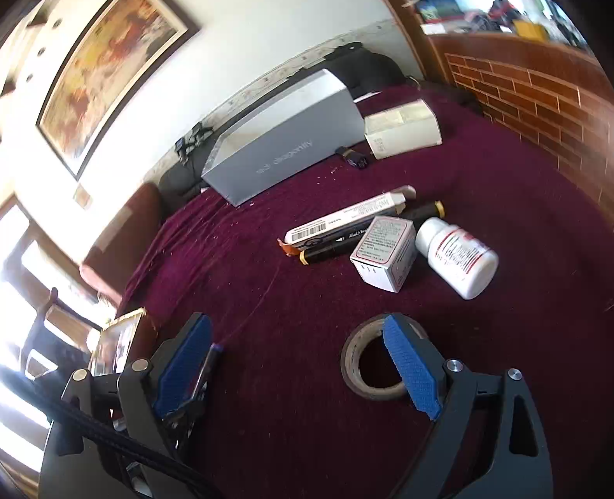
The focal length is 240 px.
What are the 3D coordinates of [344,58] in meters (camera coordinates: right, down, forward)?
(0.239, -1.132, 1.069)

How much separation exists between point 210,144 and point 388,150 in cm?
142.5

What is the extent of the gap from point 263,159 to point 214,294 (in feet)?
0.74

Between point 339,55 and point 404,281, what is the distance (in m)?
1.53

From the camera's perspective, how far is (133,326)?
0.982 feet

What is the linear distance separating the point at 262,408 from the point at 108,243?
61.88 inches

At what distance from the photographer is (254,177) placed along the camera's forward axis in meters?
0.40

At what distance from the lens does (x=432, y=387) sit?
0.06 metres

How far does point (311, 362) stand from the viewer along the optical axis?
0.566 ft

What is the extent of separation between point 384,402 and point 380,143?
0.29 metres

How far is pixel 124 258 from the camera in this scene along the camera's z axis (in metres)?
1.23

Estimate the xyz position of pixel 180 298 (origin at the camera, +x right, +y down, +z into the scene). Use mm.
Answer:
(-205, 80, 343)

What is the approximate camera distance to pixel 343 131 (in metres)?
0.34

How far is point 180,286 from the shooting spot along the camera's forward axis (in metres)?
0.37

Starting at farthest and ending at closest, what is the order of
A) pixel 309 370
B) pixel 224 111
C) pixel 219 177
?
pixel 224 111
pixel 219 177
pixel 309 370

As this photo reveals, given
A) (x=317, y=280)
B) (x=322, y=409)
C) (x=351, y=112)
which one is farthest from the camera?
(x=351, y=112)

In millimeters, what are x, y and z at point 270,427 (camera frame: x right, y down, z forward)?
(-26, 138, 146)

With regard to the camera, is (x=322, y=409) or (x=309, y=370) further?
(x=309, y=370)

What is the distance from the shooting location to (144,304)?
414 mm

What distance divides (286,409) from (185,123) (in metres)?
1.85

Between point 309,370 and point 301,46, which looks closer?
point 309,370

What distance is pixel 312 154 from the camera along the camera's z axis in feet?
1.22

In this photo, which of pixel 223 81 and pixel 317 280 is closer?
pixel 317 280
